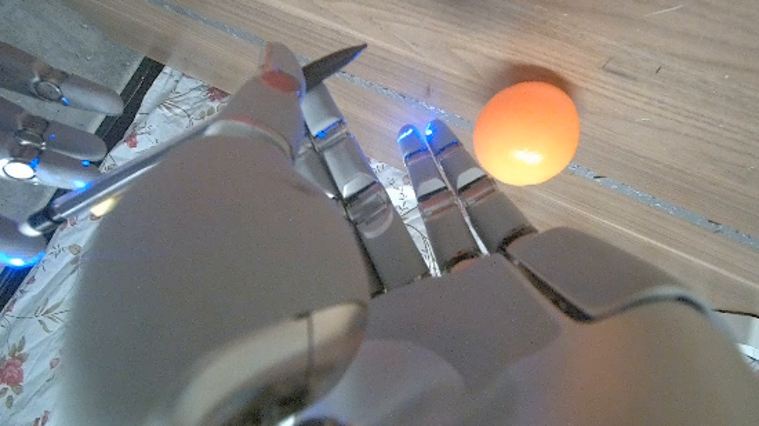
[request] Would a 100mm slot accommodate the orange ball widthwise? Write 1 for yes and 0 for no.
[reply] 1
